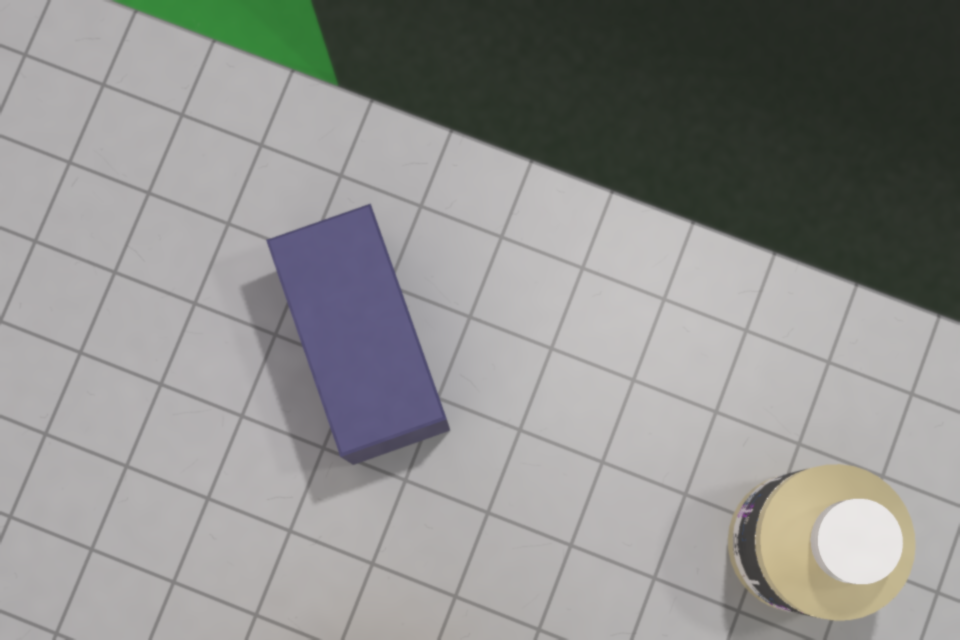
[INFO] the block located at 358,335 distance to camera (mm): 639
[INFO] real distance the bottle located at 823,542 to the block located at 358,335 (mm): 197
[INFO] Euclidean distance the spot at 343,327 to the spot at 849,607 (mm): 221
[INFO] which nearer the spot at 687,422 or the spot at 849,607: spot at 849,607
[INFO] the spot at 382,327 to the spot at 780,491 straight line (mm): 167
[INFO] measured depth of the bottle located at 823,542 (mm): 571
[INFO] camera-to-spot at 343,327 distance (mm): 639
